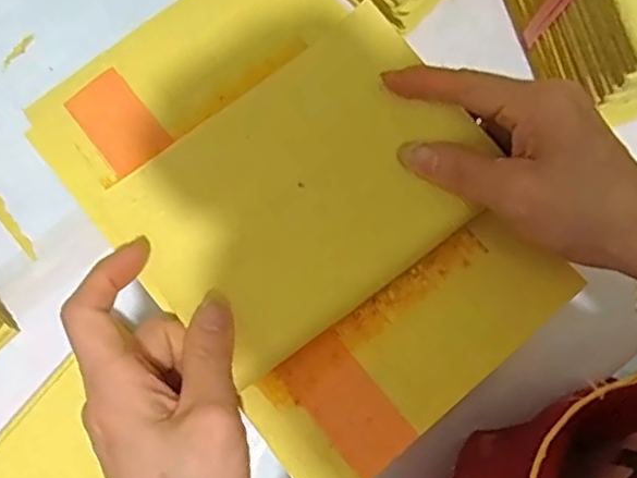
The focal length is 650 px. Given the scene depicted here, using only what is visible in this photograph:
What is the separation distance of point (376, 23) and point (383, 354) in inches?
5.97

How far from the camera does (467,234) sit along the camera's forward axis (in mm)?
304

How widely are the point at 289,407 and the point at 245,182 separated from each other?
0.106 metres

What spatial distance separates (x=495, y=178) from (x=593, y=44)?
19.6 centimetres

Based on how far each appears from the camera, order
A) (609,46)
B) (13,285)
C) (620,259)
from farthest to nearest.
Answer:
1. (13,285)
2. (609,46)
3. (620,259)

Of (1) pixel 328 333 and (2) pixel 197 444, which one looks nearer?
(2) pixel 197 444

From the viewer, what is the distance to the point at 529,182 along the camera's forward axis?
0.850ft

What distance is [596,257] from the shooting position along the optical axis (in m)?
0.261

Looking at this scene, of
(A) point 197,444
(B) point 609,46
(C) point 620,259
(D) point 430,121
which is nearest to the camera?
(A) point 197,444

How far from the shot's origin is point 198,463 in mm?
229

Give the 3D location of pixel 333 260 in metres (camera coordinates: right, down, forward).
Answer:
(0.007, 0.010, 0.309)

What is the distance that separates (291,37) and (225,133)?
0.061m

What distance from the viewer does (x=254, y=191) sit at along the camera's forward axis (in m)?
0.307

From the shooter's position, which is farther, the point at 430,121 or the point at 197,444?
the point at 430,121

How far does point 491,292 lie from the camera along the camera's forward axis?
0.301 meters

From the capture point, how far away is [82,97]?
0.318 meters

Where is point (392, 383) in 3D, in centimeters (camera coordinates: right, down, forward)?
(3.3, 6.5, 29.2)

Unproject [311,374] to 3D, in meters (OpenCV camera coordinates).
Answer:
(-0.003, 0.061, 0.293)

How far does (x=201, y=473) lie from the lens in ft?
0.749

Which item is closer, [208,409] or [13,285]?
[208,409]

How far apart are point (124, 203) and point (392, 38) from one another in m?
0.145

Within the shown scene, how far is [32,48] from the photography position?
502mm

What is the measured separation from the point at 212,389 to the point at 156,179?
0.107 m
